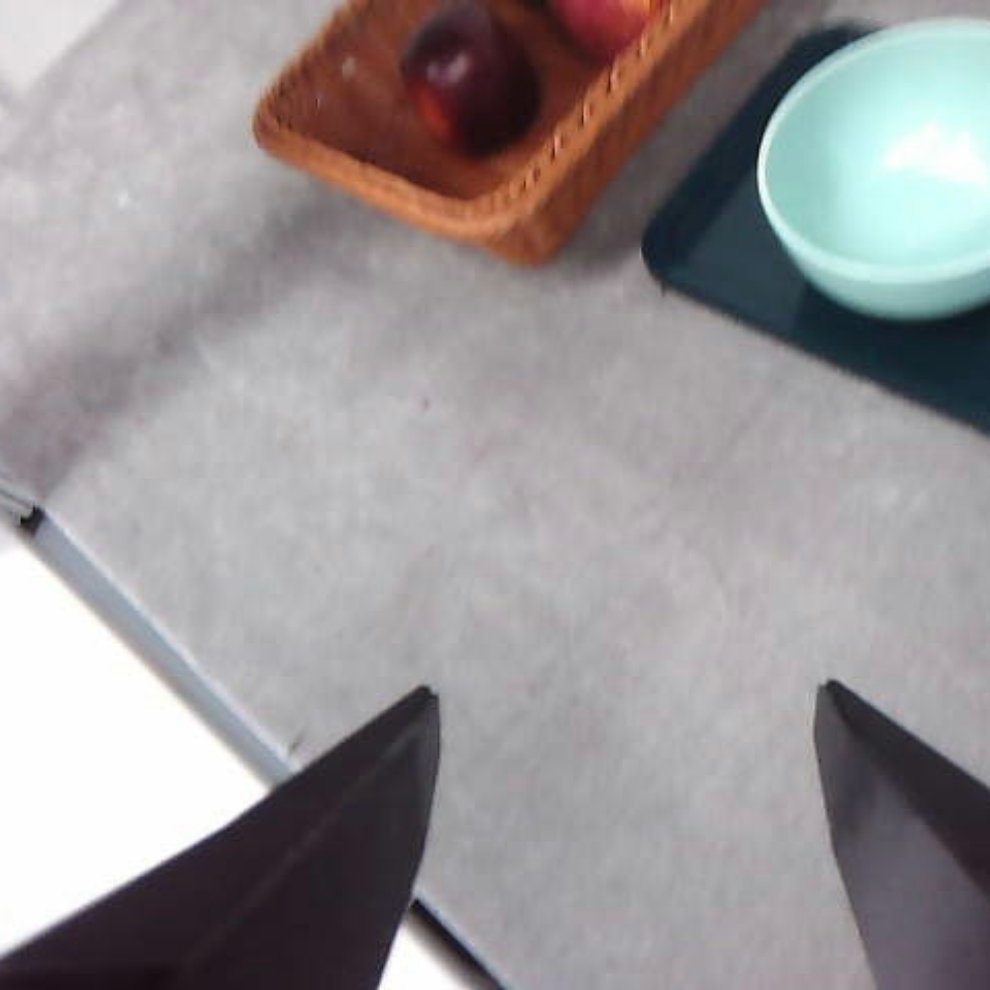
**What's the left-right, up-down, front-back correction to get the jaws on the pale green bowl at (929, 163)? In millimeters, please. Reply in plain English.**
For the tool tip to get to the pale green bowl, move it 130 mm to the right, 59 mm up and 315 mm forward.

